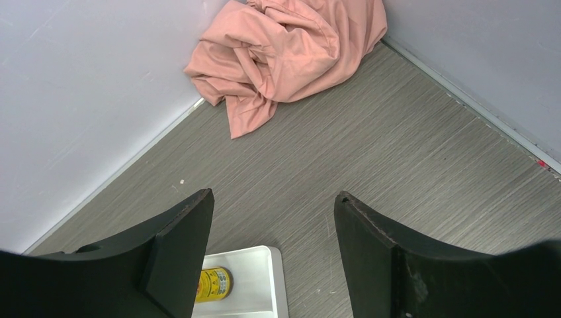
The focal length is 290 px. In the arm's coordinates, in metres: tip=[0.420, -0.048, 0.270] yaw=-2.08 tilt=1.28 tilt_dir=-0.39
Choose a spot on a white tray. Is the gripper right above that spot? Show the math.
White tray: pixel (256, 299)
Spot straight below the gripper: (346, 244)
Offset right in the image ~ -0.125 m
Offset up in the image ~ -0.067 m
Image right, in the arm's axes = (cos(yaw), sin(yaw)) = (cos(-2.08), sin(-2.08)) = (-0.487, -0.873)
Image up, in the arm's axes = (-sin(yaw), cos(yaw)) = (0.873, -0.487)
Move = offset right * image right + offset up * image up = -0.125 * (-0.487, -0.873) + (-0.067) * (0.873, -0.487) = (0.002, 0.142) m
New position = tip + move = (0.420, -0.048) + (0.002, 0.142) = (0.422, 0.094) m
Length of the move = sqrt(0.002**2 + 0.142**2) = 0.142 m
Lined up (within 0.02 m)? 0.142 >= 0.02, so no
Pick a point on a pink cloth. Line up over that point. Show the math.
Pink cloth: pixel (281, 49)
Spot straight below the gripper: (346, 244)
Offset right in the image ~ -0.048 m
Offset up in the image ~ 0.247 m
Image right, in the arm's axes = (cos(yaw), sin(yaw)) = (cos(-2.08), sin(-2.08)) = (-0.487, -0.873)
Image up, in the arm's axes = (-sin(yaw), cos(yaw)) = (0.873, -0.487)
Move = offset right * image right + offset up * image up = -0.048 * (-0.487, -0.873) + 0.247 * (0.873, -0.487) = (0.239, -0.078) m
New position = tip + move = (0.420, -0.048) + (0.239, -0.078) = (0.659, -0.126) m
Length of the move = sqrt(0.239**2 + (-0.078)**2) = 0.251 m
Already lined up (within 0.02 m)? 0.251 >= 0.02, so no
